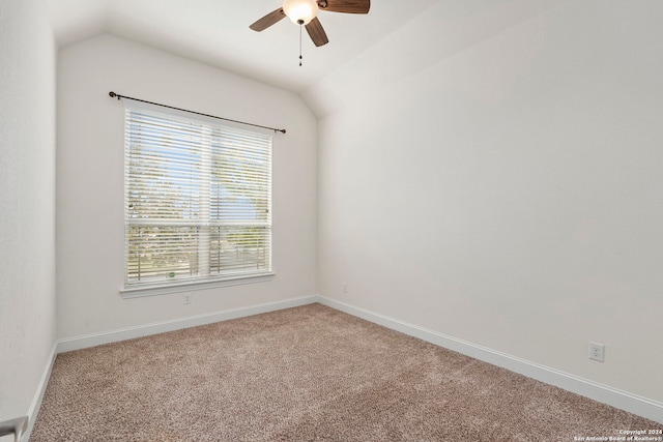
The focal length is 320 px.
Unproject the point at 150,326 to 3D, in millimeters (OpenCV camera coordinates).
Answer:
(-1851, 1082, 3305)

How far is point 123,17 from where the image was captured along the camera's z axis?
281 cm

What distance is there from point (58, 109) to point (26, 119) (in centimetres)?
143

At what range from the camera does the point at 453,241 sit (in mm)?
2996

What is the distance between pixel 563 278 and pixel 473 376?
97cm

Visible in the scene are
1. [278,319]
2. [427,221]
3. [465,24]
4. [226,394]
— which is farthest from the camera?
[278,319]

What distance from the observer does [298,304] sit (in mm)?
4445

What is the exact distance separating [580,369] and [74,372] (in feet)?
12.1

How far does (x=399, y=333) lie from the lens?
3.40 meters

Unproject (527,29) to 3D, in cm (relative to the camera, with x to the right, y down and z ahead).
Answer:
(150, -146, 246)

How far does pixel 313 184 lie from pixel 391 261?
1693 mm

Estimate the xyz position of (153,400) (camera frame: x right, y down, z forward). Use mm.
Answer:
(-1165, 1175, 2117)

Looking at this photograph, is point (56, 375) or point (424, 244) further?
point (424, 244)

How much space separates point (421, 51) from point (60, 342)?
4.19 meters

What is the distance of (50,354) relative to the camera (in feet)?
8.21

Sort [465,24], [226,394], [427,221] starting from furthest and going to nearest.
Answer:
[427,221], [465,24], [226,394]

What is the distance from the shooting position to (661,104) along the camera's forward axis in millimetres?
1910

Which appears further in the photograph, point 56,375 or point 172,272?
point 172,272

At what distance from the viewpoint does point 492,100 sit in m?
2.71

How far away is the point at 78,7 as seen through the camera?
246 centimetres

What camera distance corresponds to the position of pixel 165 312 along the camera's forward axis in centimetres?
342

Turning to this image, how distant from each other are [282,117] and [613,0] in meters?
3.32
